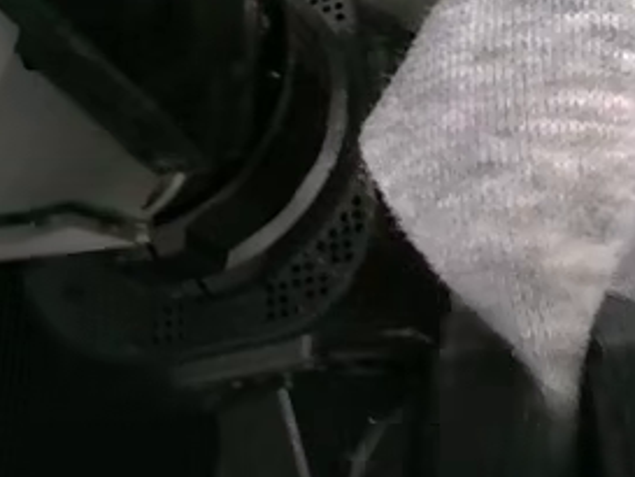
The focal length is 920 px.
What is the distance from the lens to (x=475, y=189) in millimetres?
75

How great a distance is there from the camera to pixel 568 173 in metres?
0.075

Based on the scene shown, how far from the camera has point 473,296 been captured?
0.075 meters

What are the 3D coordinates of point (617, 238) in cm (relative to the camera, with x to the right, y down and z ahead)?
(2.6, 0.0, 7.6)

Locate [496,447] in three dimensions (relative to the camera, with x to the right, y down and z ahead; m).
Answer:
(0.014, 0.016, 0.068)

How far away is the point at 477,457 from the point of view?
0.223 ft

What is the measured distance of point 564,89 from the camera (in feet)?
0.248

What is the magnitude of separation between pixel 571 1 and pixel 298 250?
11.6 cm

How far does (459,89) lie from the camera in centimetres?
7.7

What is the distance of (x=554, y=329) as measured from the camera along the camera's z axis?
73 millimetres

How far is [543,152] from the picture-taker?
0.245 feet

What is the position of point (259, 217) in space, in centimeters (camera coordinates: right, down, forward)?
(-1.1, -0.4, 18.7)

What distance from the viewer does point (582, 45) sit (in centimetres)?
7.6

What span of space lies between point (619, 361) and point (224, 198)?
0.117 meters
